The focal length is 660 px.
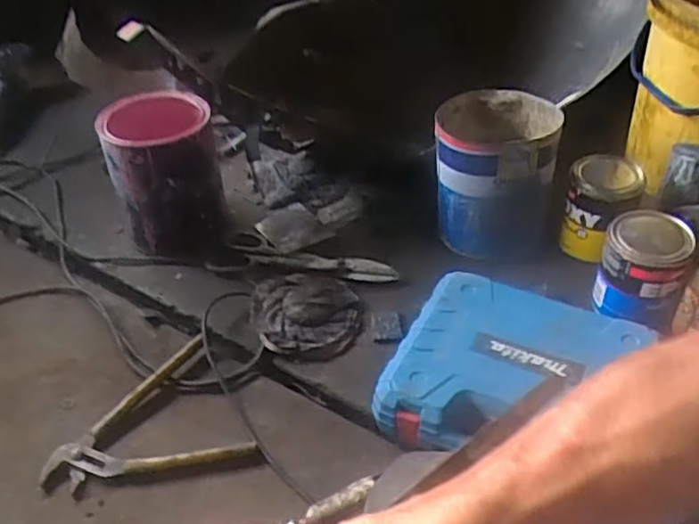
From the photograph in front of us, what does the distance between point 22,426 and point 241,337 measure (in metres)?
0.283

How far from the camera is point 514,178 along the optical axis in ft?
2.825

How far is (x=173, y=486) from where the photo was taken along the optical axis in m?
0.734

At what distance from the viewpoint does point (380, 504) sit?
62.5 cm

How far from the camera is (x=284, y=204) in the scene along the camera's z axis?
1.064m

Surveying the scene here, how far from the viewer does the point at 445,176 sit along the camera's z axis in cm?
92.0

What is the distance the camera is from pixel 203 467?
743 mm

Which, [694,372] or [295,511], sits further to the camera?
[295,511]

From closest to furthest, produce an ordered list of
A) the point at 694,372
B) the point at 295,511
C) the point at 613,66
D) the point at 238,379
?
the point at 694,372
the point at 295,511
the point at 238,379
the point at 613,66

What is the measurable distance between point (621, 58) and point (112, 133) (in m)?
0.779

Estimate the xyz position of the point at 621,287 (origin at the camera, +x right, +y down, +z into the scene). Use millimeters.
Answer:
(334, 31, 811)

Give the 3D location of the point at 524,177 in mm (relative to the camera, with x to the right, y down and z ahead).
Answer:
(229, -110, 865)

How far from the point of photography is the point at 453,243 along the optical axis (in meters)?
0.975

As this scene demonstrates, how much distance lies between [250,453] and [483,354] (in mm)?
286

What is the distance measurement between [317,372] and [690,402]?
0.589 metres

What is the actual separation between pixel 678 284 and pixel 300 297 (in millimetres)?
475

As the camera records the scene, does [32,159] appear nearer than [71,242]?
No

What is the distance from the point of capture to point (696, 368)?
291mm

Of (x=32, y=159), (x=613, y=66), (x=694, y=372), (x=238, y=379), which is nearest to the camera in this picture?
(x=694, y=372)

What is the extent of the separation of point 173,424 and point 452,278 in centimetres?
38.2

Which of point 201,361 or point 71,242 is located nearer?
point 201,361

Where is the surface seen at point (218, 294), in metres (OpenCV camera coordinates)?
(-0.182, 0.045, 0.922)

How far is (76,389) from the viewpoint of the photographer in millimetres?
834
